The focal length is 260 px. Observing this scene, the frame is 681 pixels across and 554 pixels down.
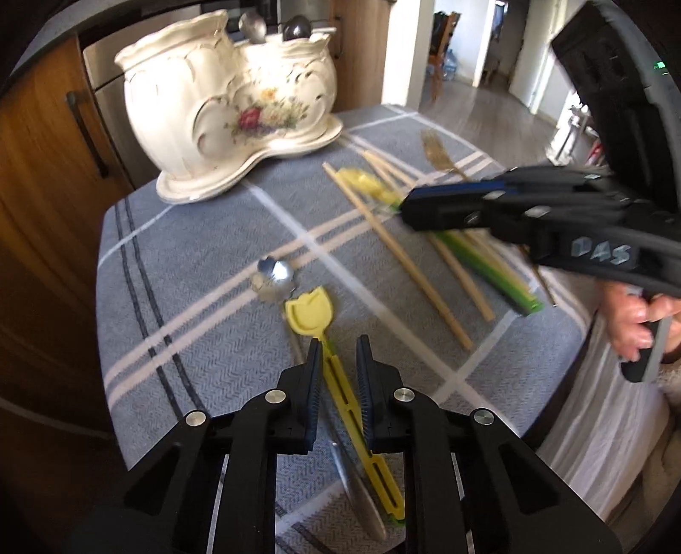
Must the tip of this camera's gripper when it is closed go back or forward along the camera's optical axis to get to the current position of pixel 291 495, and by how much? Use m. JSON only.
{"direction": "back", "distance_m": 0.036}

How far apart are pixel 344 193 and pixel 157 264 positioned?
0.160m

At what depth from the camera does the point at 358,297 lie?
0.510ft

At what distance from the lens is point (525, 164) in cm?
127.8

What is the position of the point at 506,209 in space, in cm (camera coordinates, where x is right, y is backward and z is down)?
(6.1, -8.0, -2.7)

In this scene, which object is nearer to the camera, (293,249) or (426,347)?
(426,347)

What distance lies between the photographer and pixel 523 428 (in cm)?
10.9

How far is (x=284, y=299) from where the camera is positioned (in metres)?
0.153

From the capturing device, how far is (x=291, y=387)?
83 mm

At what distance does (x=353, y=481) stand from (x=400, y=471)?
0.024m

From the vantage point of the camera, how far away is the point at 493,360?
13.4 centimetres

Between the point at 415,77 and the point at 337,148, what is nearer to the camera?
the point at 337,148

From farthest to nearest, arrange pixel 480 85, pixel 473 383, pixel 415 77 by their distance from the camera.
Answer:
pixel 480 85
pixel 415 77
pixel 473 383

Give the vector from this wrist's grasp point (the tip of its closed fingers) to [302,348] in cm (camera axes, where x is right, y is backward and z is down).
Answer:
(-2.0, -0.7, 0.1)

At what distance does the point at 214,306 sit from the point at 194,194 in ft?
0.309

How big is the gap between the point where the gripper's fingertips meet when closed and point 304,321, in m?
0.027

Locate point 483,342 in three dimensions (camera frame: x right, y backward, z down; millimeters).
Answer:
(87, -140, 37)

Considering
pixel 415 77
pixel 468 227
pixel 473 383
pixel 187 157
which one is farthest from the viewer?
pixel 415 77

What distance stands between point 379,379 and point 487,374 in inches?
3.42

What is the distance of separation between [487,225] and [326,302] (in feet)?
0.308

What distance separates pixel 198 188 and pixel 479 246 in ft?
0.727

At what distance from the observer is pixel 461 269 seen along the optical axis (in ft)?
0.551

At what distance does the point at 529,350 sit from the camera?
0.446 ft

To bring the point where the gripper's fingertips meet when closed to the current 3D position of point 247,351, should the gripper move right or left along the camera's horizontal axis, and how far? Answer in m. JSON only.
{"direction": "left", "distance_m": 0.052}

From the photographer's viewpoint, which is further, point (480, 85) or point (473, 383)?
point (480, 85)

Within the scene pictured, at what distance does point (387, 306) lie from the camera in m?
0.153

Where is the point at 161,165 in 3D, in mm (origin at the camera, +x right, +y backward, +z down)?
(-138, -153, -89)
